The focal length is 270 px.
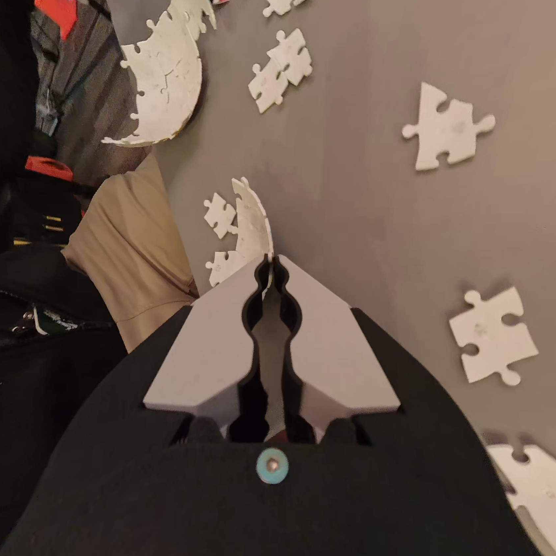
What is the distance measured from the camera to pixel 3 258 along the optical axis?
293mm

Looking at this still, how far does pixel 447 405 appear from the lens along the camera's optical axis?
65 millimetres

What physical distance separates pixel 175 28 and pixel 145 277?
24.7cm

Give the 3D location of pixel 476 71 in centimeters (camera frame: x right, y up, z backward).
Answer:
(9.0, 9.4, -12.6)

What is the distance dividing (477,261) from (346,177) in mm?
80

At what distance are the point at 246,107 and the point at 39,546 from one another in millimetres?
241

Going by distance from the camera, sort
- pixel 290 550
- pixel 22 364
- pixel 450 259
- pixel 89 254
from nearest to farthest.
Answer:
1. pixel 290 550
2. pixel 450 259
3. pixel 22 364
4. pixel 89 254

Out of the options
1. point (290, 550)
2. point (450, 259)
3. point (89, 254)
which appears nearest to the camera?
point (290, 550)

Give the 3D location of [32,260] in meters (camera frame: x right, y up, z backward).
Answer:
(-0.284, 0.020, -0.300)

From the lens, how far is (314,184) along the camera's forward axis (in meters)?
0.170

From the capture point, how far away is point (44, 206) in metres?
1.209

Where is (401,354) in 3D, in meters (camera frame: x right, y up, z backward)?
(0.036, -0.022, -0.078)

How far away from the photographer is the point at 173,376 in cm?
6.9

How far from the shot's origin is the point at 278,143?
7.37 inches

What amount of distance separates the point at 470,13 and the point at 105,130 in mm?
2472

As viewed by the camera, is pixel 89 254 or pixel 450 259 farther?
pixel 89 254

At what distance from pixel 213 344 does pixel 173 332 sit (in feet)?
0.046

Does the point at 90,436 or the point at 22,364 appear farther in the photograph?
the point at 22,364

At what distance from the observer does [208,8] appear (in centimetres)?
18.8

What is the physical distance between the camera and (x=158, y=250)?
337 mm

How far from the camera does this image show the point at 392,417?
0.062m

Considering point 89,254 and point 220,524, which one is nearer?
point 220,524

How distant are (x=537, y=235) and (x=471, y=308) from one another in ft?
0.123
